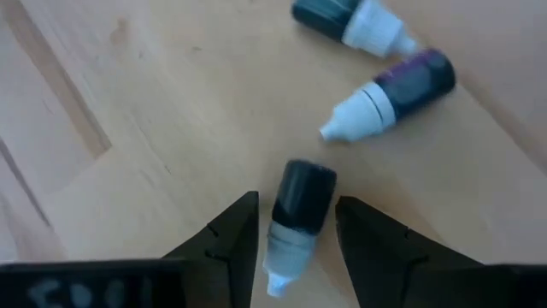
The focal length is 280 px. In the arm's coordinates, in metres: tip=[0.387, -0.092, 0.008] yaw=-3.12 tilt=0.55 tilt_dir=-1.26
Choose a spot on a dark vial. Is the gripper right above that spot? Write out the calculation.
Dark vial: at (294, 217)
Where the gripper would land: (301, 205)
Offset right in the image ≈ -0.001 m
Offset up in the image ≈ -0.004 m
Image right, in the arm's axes = (cos(yaw), sin(yaw)) = (cos(-3.12), sin(-3.12)) = (-1.000, -0.022)
Image up, in the arm's axes = (-sin(yaw), cos(yaw)) = (0.022, -1.000)
Move = offset right * image right + offset up * image up = -0.001 * (-1.000, -0.022) + (-0.004) * (0.022, -1.000) = (0.001, 0.004) m
Target = tip + move = (0.387, -0.092) + (0.001, 0.004) = (0.388, -0.088) m
Distance to move = sqrt(0.001^2 + 0.004^2) = 0.004 m
Lined up (within 0.02 m)? 0.004 < 0.02, so yes
